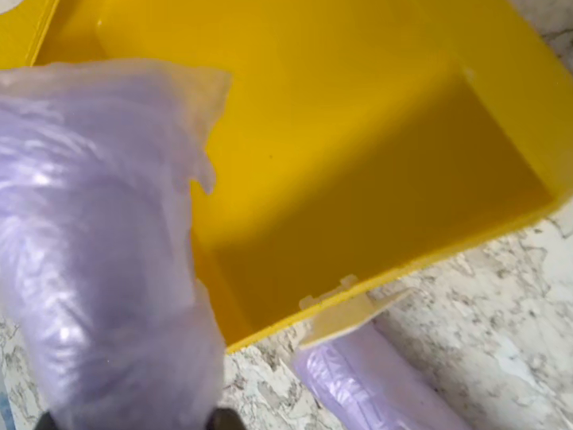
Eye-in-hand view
Measured in 3D, the distance from the held roll at pixel (83, 245) to the spot at (46, 347) is 1.5 centimeters.
The 3D distance between the spot at (385, 85) and the spot at (78, 358) comes to 16.3 centimeters.
The z-distance from the camera to the spot at (63, 155) is 7.1 centimeters.
From the spot at (410, 158) to the spot at (63, 155) it is 15.9 centimeters.
From where the picture was taken, the held roll at pixel (83, 245) is about 7.2 centimeters away.
The z-distance from the camera to the spot at (408, 291) is 23.3 centimeters.
Looking through the camera, the spot at (40, 33) is about 21.7 centimeters away.
By my estimate, the spot at (410, 158) is 21.2 centimeters from the camera.
